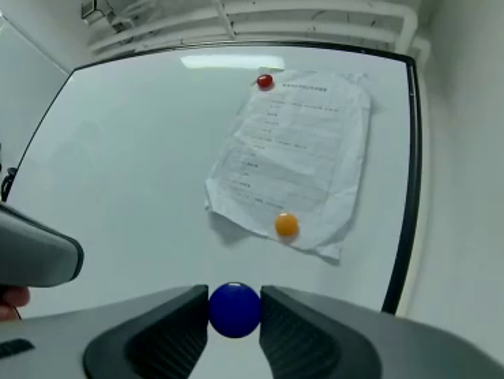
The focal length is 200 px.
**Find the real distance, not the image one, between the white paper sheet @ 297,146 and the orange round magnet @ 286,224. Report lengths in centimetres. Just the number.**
11.9

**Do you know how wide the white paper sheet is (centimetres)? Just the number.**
20.9

